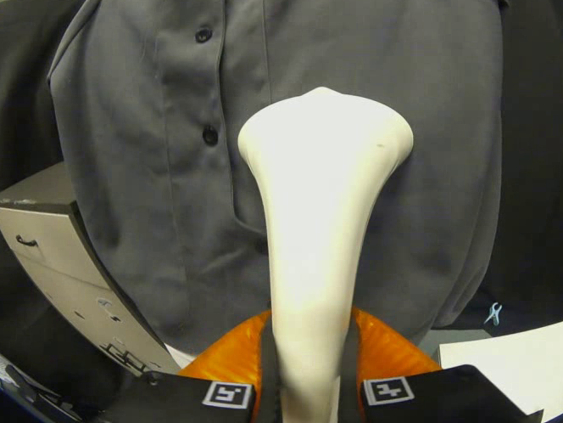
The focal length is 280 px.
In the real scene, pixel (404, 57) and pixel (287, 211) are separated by five inches, point to point.
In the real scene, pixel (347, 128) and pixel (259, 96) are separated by three inches, point to point.
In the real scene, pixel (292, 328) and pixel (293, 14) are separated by nine inches, point to point.
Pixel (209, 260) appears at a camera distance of ten inches.
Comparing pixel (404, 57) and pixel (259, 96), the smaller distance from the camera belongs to pixel (404, 57).
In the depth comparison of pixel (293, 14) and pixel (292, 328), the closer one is pixel (292, 328).
